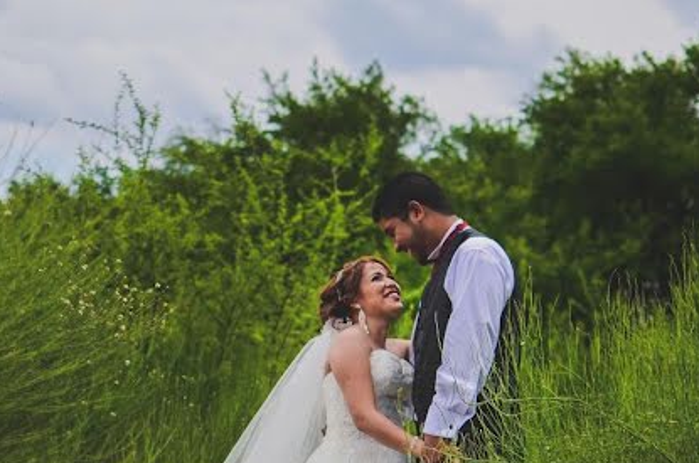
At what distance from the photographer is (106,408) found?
653 cm

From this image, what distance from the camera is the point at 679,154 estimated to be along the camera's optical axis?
2220cm

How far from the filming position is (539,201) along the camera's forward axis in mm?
23417

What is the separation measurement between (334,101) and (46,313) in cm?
2016

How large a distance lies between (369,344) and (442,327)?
0.43 meters

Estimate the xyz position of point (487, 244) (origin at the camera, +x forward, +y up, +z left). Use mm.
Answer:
(4771, -56, -600)

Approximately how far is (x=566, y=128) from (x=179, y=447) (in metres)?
18.3

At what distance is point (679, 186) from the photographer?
22596mm

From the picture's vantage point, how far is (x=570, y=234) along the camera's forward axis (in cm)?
2213

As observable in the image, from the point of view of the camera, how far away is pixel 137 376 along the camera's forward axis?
23.9 feet

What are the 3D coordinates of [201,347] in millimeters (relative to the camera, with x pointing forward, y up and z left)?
(8787, -908, 1165)

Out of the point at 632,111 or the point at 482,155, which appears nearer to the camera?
the point at 632,111

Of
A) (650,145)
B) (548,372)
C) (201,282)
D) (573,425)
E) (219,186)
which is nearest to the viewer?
(573,425)

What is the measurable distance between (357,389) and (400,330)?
7.66 m

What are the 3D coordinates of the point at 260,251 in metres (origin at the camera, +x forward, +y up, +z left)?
(10.84, -0.19, 0.87)

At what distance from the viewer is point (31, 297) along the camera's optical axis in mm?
5277

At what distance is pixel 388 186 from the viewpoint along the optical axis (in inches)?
203

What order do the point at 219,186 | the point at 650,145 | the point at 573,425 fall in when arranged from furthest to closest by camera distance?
the point at 650,145, the point at 219,186, the point at 573,425

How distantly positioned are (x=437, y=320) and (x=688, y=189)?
19.0m

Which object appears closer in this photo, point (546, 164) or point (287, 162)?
point (287, 162)

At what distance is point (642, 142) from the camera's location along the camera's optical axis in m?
22.2

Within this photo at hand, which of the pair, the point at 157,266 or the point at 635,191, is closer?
the point at 157,266

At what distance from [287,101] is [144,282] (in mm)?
15401
